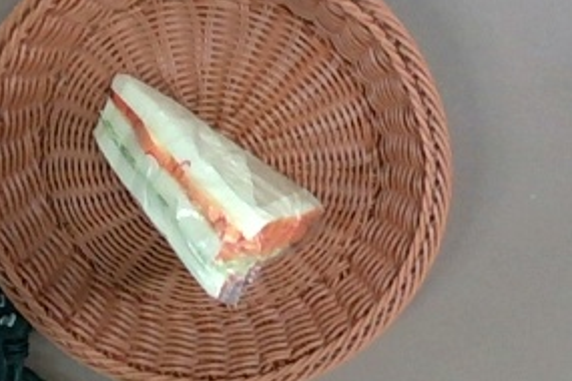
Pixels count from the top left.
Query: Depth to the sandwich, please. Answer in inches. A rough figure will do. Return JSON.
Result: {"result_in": 16}
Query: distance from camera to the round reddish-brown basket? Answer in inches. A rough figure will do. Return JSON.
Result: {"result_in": 19}
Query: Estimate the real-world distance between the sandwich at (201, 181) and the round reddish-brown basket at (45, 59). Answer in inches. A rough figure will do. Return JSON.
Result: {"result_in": 5}
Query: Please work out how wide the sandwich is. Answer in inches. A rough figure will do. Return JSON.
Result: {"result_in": 3}
